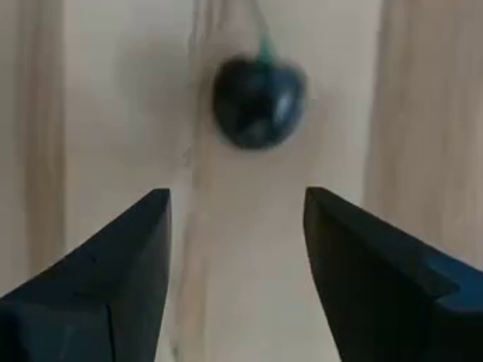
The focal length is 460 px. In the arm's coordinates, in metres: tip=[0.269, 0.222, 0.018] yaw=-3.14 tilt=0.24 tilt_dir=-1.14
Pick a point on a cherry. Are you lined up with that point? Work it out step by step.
Cherry: pixel (259, 102)
Where the gripper would land: (243, 186)
Offset right in the picture ≈ 0.004 m
Offset up in the picture ≈ 0.025 m
Picture right, in the arm's axes = (cos(yaw), sin(yaw)) = (cos(-3.14), sin(-3.14)) = (-1.000, -0.002)
Picture up, in the arm's axes = (-sin(yaw), cos(yaw)) = (0.002, -1.000)
Move = offset right × picture right + offset up × picture up = 0.004 × (-1.000, -0.002) + 0.025 × (0.002, -1.000) = (-0.004, -0.025) m
Target = tip + move = (0.269, 0.222) + (-0.004, -0.025) = (0.265, 0.197) m
Length of the move = √((-0.004)² + (-0.025)²) = 0.025 m
Lined up (within 0.02 m)? 0.025 ≥ 0.02, so no
